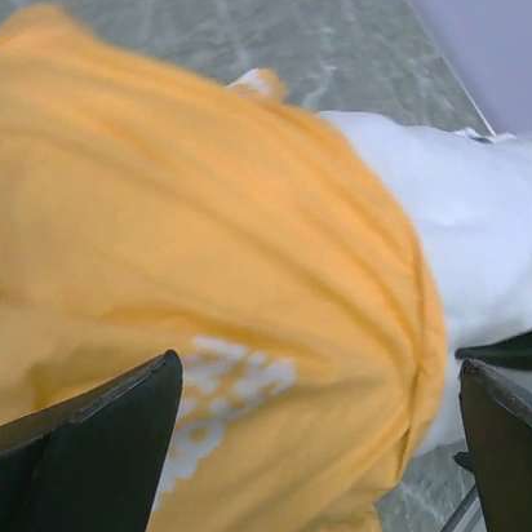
Operator: Would the gripper still be short of the orange pillowcase at pixel (186, 253) after advancing 200 mm in the direction it points?
Robot: no
Operator: Sideways move to line up with the orange pillowcase at pixel (186, 253), please. (Unit: millimetres) Digits only. Count right as positive.
Robot: -77
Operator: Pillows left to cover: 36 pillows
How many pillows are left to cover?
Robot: There are 36 pillows left to cover.
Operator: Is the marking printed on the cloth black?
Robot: No, it's white.
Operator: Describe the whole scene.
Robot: A yellow-orange cloth cover with white printing is spread across the view, with a plump white item, perhaps a pillow, at its open end. They rest on a grey, marble-like surface with a pale area in the top right corner. Dark gripper fingers reach in from the lower left and right.
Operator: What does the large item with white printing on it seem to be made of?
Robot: It seems to be made of soft woven fabric.
